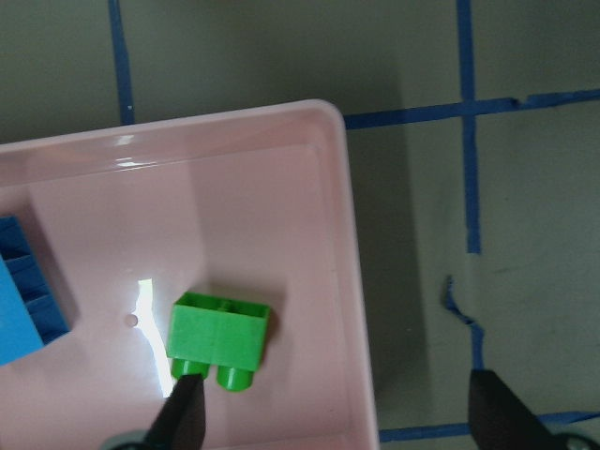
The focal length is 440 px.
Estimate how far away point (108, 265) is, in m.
0.320
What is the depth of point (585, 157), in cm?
31.1
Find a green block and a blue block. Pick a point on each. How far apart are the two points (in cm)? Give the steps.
Green block: at (213, 332), depth: about 29.0 cm
Blue block: at (32, 321), depth: about 29.0 cm
Gap across the image: about 12.1 cm
Depth gap = 29.0 - 29.0 = 0.0 cm
Total distance = sqrt(gap across the image^2 + depth gap^2) = sqrt(12.1^2 + 0.0^2) = 12.1 cm
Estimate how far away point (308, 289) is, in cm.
32.1
